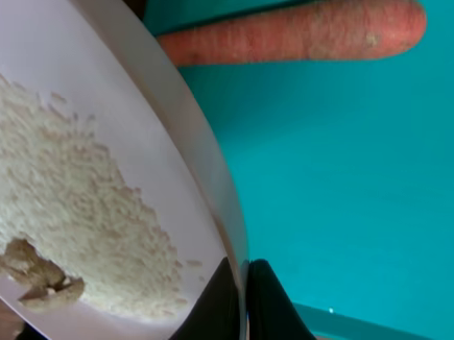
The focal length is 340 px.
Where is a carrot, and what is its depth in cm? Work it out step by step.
Location: (359, 26)
Endpoints: (164, 34), (425, 23)
Size in pixels = sqrt((425 - 164)**2 + (34 - 23)**2) = 261 px
True size ~ 11.3 cm
Depth = focal length * true size / size in pixels = 340 * 11.3 / 261 = 14.7 cm
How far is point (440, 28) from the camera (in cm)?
16.5
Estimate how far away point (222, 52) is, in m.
0.149
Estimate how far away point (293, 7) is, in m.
0.141
